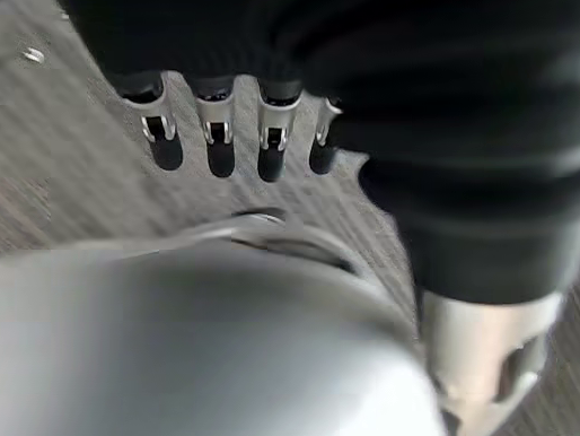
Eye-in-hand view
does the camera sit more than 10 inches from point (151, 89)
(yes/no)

No.

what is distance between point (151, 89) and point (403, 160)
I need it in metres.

Approximately 0.104 metres.

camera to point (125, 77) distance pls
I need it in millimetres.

Approximately 105 millimetres.

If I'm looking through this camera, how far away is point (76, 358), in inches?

Approximately 3.9 inches.

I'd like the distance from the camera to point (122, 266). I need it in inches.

Approximately 4.9 inches.

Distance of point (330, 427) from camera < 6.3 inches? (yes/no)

Yes.

